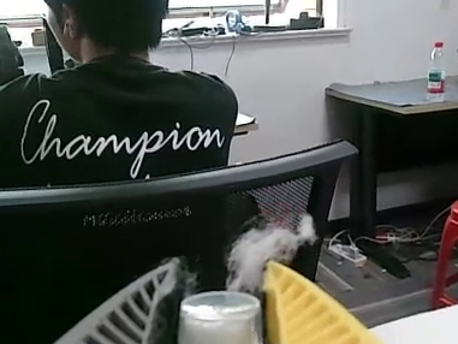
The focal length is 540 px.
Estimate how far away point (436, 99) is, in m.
1.764
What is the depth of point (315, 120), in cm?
209.9
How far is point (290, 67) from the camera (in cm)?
203.4
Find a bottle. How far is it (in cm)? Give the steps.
Position in the image: (435, 78)
Edges: (435, 101), (438, 42)
Apparent span = √((438 − 435)² + (101 − 42)²) = 59 px
Real span ≈ 18.6 cm
Depth = focal length × real span ÷ apparent span = 540 × 18.6 ÷ 59 = 170.2 cm
